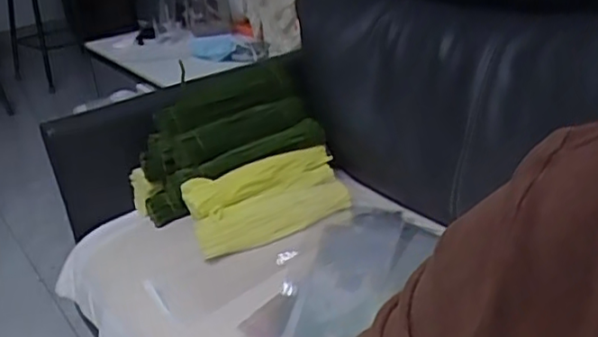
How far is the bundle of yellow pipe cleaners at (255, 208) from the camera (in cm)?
116.5
